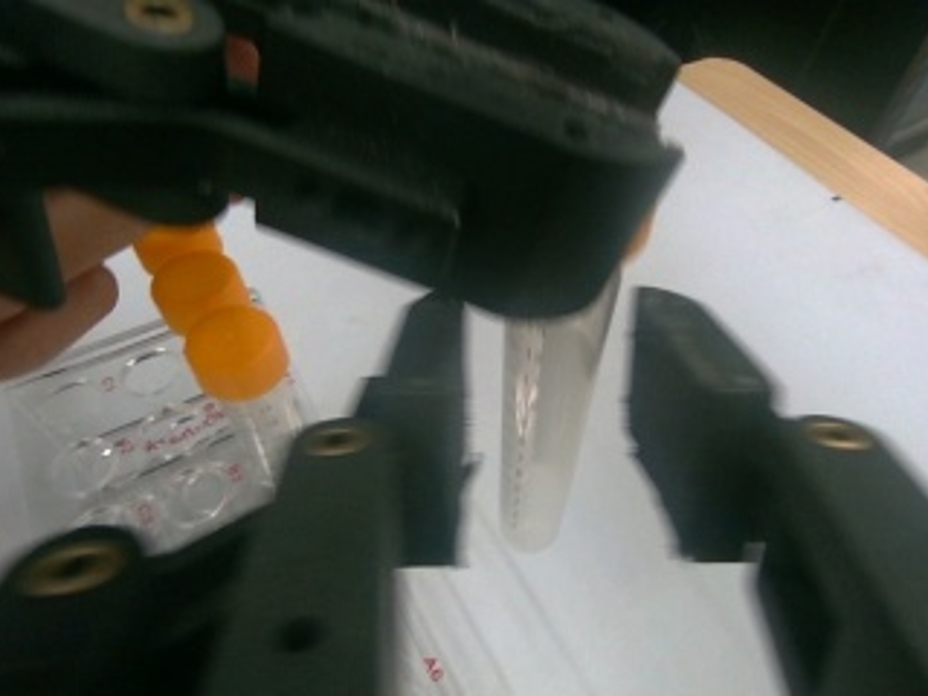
If this photo were placed immediately to the left of another photo, would the orange cap at (x=233, y=340) be closer to the join than to this photo's outer edge?
[a] yes
[b] no
[b] no
Say the orange-capped tube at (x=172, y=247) is blown leftward. Does it drift toward the middle or the edge of the image?
[a] the edge
[b] the middle
[a] the edge
Is the orange-capped tube closer to the image's left edge than to its right edge?
[a] no
[b] yes
[b] yes
